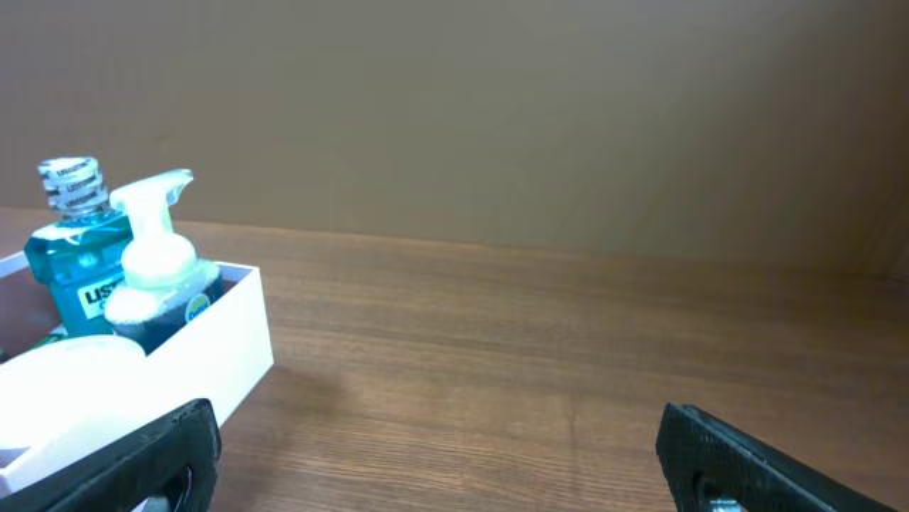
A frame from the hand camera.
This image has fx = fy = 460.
- Along the tool's pointing axis, how far past the tip is the blue bottle at [74, 249] (centimeters)? Roughly is fine. Answer in JSON.
- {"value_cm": 19}
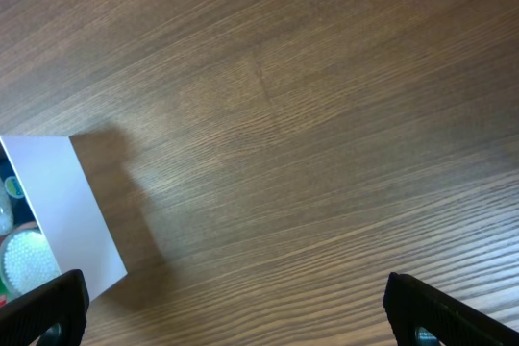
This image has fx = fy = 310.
- Along the tool's pointing axis, how far past the tip is the box at [42, 158] (centimeters)? Roughly is fine. Answer in JSON.
- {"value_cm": 24}
